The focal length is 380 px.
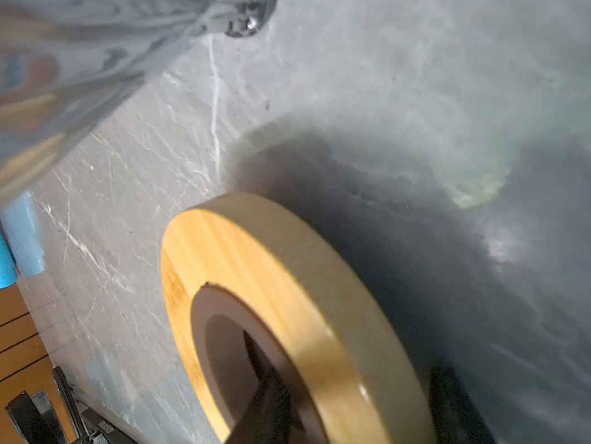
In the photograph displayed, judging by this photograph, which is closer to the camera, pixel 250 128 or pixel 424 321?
pixel 424 321

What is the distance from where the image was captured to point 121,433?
1.514ft

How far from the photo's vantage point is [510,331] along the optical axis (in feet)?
0.250

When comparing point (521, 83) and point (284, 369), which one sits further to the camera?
point (284, 369)

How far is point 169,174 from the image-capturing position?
16.7 centimetres

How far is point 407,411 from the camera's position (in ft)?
0.233

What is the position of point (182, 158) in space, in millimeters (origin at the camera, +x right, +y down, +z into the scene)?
(-42, -24, 154)

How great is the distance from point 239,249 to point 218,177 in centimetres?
5.9

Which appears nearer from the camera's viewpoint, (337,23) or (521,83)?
(521,83)

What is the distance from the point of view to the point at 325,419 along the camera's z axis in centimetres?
8.2

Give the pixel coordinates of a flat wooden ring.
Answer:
[249,247]

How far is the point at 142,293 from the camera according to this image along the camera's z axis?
0.248 m

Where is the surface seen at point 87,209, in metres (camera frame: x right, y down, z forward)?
(-0.128, -0.010, 0.269)

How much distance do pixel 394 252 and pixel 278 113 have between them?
0.155 ft

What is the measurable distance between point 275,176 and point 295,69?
3.3 centimetres

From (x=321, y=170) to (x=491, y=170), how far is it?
0.046 m

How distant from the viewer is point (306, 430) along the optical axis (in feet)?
0.296

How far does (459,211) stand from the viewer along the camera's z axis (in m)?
0.074
